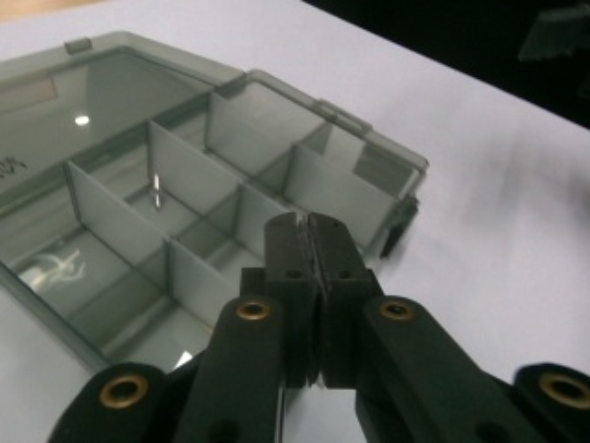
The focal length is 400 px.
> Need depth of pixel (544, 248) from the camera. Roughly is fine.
roughly 0.28 meters
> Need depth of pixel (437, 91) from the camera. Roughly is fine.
roughly 0.41 meters
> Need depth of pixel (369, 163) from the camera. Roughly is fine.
roughly 0.26 meters
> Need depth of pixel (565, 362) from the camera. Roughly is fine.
roughly 0.22 meters
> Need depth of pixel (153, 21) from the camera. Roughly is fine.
roughly 0.37 meters
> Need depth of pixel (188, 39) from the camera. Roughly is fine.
roughly 0.36 meters
